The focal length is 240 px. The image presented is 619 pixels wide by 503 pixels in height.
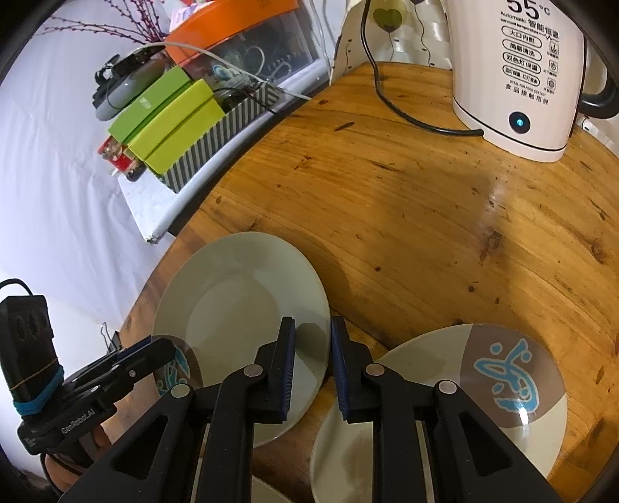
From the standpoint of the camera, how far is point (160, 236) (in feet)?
0.983

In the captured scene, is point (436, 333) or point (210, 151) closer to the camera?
point (436, 333)

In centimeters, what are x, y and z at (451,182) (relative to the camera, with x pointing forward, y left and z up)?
(15.3, -11.0, 6.2)

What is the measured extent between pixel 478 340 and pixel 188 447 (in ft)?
0.430

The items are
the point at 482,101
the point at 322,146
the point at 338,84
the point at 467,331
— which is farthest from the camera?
the point at 338,84

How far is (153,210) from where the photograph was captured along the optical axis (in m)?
0.314

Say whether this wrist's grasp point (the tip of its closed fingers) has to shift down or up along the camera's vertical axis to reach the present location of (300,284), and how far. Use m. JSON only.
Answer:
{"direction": "up", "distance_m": 0.024}

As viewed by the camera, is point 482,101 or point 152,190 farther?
point 152,190

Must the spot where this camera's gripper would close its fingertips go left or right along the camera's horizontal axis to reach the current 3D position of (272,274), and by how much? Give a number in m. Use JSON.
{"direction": "left", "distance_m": 0.024}

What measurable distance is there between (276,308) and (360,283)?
0.055 meters

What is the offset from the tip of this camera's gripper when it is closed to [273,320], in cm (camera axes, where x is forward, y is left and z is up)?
(1.5, 2.3, 0.1)

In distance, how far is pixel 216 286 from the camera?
17.1cm

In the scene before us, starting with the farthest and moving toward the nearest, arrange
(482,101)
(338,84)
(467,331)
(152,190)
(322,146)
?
(152,190) → (338,84) → (322,146) → (482,101) → (467,331)

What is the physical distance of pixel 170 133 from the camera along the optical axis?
0.270 metres

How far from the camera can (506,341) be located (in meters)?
0.086

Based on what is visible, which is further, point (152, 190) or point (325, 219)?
point (152, 190)

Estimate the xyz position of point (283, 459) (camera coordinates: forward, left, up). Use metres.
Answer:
(0.114, 0.017, -0.127)

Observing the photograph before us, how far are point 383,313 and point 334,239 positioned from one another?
0.064m

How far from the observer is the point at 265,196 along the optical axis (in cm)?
21.5

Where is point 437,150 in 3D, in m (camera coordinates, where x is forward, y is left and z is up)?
(0.170, -0.112, 0.098)

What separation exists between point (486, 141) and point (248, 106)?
31.8 cm

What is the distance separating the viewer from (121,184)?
0.523 meters

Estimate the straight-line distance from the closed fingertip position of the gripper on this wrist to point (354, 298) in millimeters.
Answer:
34

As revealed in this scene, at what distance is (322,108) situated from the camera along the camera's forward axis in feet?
0.846

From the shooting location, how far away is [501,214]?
12.8cm

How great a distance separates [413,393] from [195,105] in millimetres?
401
